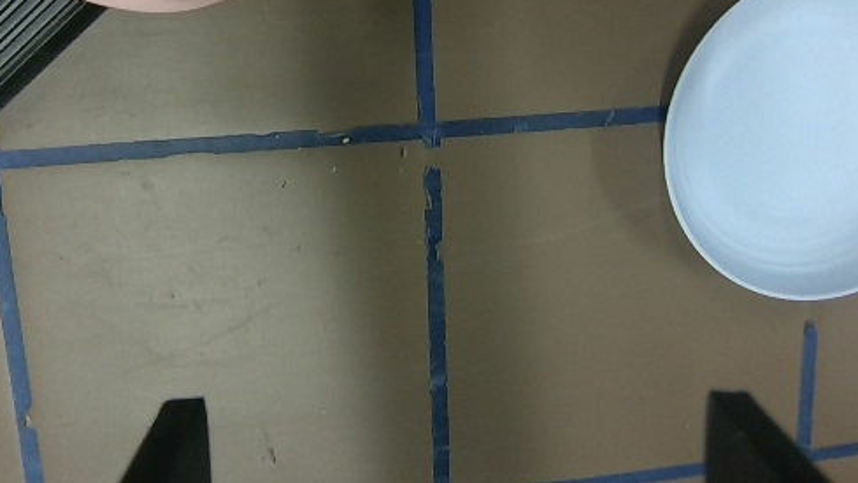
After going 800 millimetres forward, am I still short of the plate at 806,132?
No.
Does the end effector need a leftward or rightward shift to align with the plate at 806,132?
Right.
